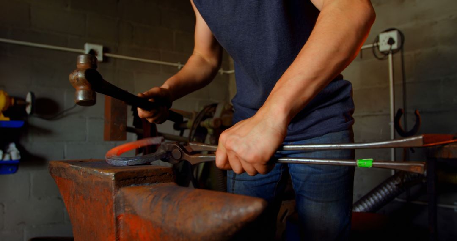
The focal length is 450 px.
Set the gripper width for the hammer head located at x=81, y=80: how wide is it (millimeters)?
49 millimeters.
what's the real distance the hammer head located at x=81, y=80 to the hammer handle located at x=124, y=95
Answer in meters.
0.105 meters.
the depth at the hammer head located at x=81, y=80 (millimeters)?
1017 millimeters.
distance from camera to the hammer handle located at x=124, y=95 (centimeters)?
107.4 centimeters.
